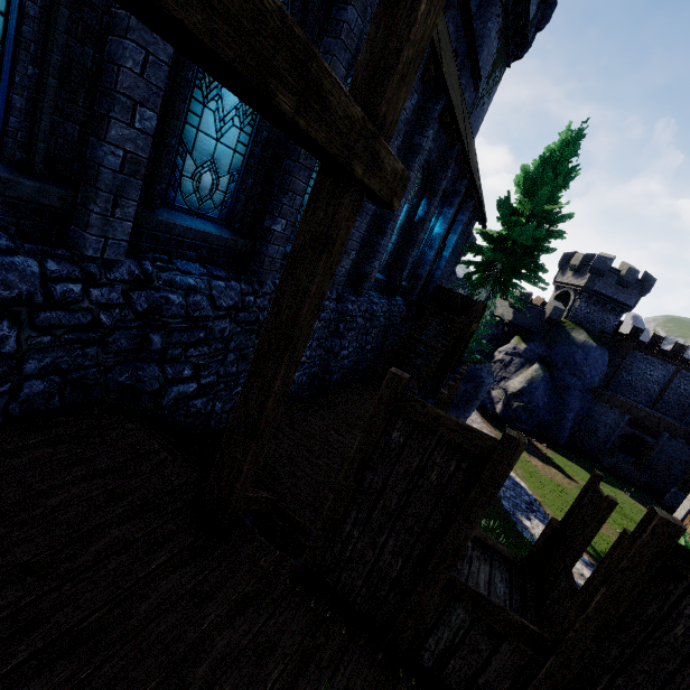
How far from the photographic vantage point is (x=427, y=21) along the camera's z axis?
7.95 feet

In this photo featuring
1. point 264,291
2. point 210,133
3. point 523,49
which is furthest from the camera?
point 523,49

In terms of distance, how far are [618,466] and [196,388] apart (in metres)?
37.8

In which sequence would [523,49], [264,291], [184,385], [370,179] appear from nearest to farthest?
[370,179] → [184,385] → [264,291] → [523,49]

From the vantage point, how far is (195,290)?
5445mm

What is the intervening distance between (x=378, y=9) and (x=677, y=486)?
42.8 m

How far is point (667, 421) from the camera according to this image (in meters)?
30.8

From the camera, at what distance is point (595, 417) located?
108ft

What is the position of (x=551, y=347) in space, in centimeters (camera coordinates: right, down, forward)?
(2003, 24, 3461)

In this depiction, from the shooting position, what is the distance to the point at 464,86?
18.7m

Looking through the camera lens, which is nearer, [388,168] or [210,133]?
[388,168]

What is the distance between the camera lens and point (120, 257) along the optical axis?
4.31 m

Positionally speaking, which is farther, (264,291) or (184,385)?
(264,291)

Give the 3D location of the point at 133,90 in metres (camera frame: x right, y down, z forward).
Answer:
(-2.15, -2.60, 3.65)

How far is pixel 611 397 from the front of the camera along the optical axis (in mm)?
32403

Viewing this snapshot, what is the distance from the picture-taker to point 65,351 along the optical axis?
408 cm

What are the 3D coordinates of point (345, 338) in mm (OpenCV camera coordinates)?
(10, -198, 10929)

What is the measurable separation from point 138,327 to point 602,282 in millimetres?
41102

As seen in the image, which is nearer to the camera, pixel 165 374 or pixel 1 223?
pixel 1 223

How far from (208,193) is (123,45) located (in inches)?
83.0

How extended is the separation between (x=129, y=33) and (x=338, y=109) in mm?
3039

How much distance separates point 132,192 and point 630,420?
44.1 metres

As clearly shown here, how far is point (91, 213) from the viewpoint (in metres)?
3.91
